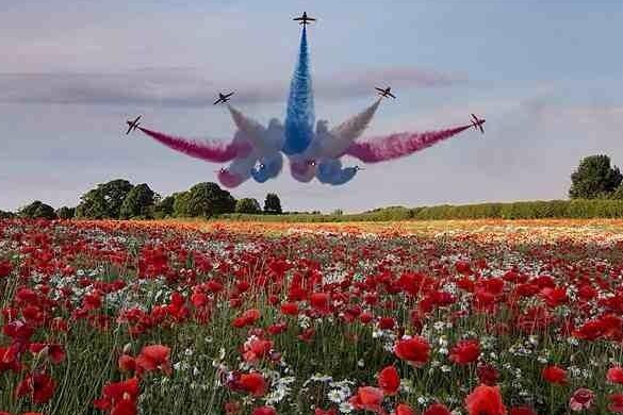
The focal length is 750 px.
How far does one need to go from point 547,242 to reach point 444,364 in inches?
567

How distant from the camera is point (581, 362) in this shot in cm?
565

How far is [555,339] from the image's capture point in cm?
623

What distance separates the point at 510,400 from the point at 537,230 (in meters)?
20.0

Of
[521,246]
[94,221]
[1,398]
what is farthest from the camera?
[94,221]

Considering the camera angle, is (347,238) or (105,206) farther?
(105,206)

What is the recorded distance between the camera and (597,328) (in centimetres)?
422

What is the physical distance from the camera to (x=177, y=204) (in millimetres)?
37120

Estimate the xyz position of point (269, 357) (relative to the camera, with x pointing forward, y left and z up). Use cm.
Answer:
(408, 22, -81)

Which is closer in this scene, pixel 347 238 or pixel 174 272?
pixel 174 272

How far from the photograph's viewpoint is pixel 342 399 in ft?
12.8

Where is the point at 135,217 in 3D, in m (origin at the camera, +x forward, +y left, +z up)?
(36.90, 8.61, -0.50)

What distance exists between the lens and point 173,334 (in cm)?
533

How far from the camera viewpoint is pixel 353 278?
7.60 meters

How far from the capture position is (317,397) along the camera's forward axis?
13.7 ft

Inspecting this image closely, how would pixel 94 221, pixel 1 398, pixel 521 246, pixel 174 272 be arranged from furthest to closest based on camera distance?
pixel 94 221 > pixel 521 246 > pixel 174 272 > pixel 1 398

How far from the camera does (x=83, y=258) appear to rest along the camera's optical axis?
9.25 m

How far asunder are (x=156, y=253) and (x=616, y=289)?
16.3ft

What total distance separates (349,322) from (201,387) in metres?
1.49

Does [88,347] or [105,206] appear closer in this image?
[88,347]

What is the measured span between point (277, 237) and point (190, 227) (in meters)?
4.31

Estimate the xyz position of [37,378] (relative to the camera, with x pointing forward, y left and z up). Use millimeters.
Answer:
(3189, 1159, -724)

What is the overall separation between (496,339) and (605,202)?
38.7m
